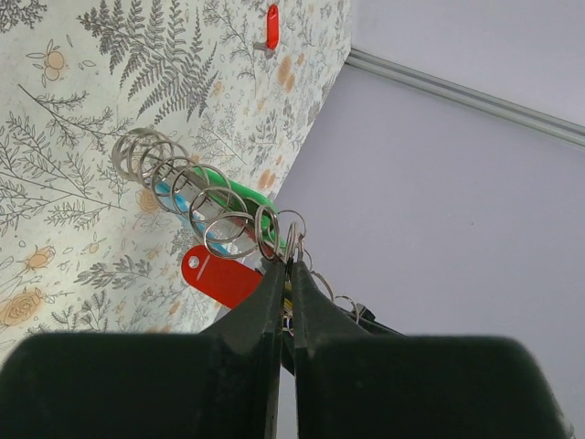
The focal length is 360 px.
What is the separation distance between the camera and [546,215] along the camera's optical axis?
2.352 ft

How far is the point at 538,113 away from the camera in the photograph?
734 mm

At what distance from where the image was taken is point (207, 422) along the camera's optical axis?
0.03 metres

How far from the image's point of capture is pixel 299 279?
121 millimetres

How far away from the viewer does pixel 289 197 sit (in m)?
0.79

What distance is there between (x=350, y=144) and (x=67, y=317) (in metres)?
0.65

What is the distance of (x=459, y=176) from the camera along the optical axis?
75.4cm

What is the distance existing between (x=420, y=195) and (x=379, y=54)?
329 millimetres

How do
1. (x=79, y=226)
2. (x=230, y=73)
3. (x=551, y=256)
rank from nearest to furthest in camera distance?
(x=79, y=226) < (x=230, y=73) < (x=551, y=256)

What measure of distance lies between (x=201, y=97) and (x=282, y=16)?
0.17m

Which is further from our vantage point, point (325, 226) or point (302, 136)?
point (325, 226)

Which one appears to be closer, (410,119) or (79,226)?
(79,226)

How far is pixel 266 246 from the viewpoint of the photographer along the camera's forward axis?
0.17 m

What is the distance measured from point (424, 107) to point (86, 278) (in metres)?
0.75

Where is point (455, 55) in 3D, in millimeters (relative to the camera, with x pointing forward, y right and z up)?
(691, 316, 331)

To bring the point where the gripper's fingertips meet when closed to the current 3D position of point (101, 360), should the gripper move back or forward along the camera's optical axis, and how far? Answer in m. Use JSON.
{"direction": "back", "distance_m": 0.116}

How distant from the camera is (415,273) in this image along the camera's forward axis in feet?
2.39

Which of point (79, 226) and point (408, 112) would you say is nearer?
point (79, 226)

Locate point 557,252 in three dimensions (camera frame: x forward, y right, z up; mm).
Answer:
(700, 523, -57)

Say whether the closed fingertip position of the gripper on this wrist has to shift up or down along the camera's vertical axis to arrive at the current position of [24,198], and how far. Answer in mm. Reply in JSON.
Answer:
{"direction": "up", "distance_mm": 35}

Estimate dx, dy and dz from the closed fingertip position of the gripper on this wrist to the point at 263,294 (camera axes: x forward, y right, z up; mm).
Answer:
(-43, -5, -2)

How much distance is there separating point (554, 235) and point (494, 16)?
432mm

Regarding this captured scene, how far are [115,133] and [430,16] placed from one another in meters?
0.61

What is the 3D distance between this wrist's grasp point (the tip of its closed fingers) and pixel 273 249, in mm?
21

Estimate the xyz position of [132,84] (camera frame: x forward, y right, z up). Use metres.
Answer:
(0.258, -0.119, 0.102)

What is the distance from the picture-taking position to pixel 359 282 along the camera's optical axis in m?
0.74

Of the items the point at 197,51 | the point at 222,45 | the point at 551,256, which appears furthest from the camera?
the point at 551,256
